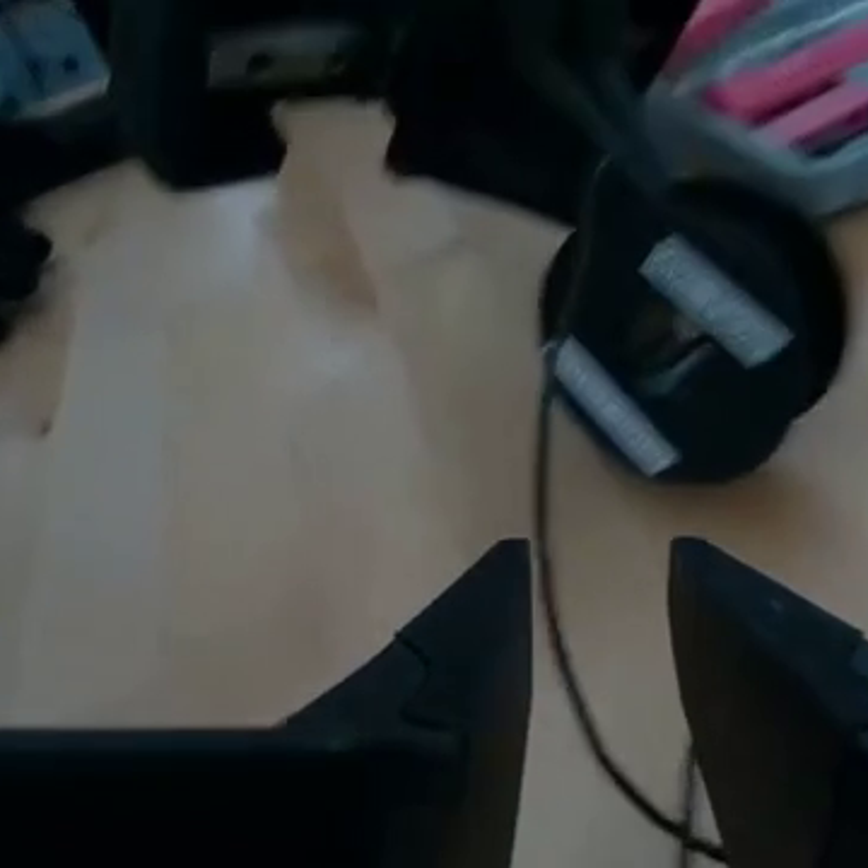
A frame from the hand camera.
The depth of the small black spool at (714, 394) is 0.175 m.
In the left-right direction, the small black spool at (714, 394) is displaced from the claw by 0.032 m to the right.
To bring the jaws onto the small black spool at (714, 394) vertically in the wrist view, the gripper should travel 0.004 m up.
